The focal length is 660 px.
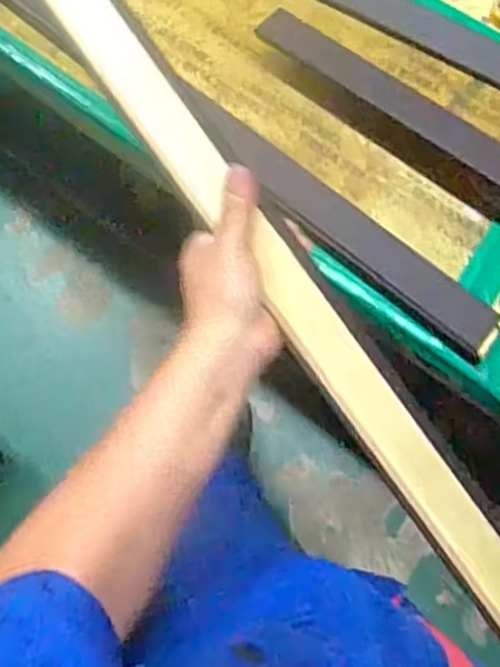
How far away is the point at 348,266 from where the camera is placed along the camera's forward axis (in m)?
0.764

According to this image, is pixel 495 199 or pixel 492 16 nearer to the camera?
pixel 495 199

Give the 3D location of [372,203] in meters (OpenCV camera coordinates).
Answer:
(0.153, -0.164, 0.809)

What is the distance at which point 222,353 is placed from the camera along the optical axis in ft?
1.574

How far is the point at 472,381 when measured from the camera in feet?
2.468

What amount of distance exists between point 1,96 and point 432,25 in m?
1.144

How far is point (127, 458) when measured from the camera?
461 mm

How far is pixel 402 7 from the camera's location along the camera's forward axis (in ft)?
2.844

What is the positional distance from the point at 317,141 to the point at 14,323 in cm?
133.0

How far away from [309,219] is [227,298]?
1.017ft

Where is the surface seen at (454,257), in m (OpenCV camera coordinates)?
(0.241, -0.093, 0.782)

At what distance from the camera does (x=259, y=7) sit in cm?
86.8

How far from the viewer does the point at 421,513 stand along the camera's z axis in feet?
1.796

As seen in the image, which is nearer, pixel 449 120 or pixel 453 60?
pixel 449 120

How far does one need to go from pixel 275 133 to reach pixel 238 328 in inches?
16.75

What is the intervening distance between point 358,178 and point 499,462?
360 mm

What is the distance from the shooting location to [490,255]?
79.1 centimetres

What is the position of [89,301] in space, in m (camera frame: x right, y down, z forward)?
(-0.418, -0.094, 1.740)

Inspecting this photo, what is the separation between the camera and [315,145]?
816mm

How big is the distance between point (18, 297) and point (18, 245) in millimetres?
153

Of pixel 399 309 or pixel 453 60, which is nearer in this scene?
pixel 399 309
